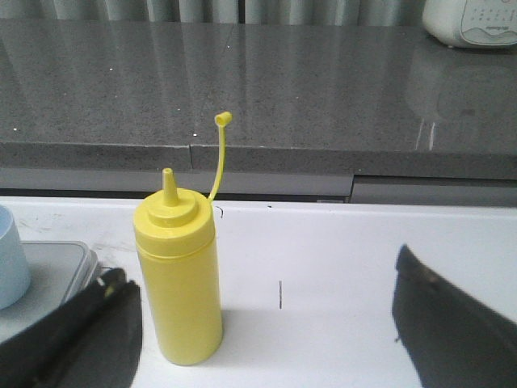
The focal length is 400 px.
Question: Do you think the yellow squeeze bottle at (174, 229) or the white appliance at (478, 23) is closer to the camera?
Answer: The yellow squeeze bottle is closer.

